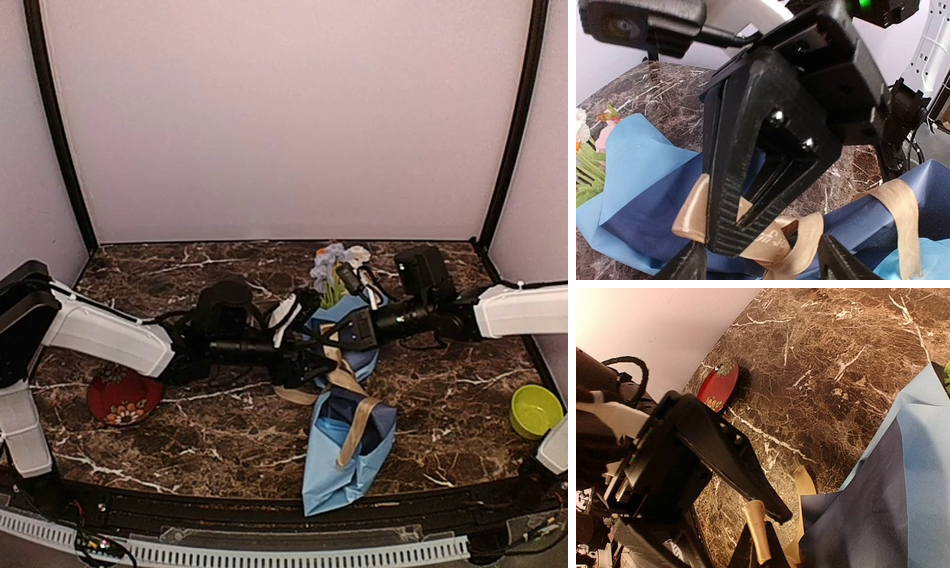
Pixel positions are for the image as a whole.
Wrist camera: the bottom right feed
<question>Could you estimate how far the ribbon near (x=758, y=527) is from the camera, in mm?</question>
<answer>79 mm</answer>
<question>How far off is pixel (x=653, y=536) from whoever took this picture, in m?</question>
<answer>0.099 m</answer>
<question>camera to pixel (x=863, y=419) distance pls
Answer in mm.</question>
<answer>213 mm</answer>
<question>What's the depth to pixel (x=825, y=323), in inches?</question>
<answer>12.2 in</answer>
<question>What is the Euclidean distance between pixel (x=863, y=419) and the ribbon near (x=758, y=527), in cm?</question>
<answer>19.1 cm</answer>
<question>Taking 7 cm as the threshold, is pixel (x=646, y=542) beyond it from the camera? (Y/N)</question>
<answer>Y</answer>
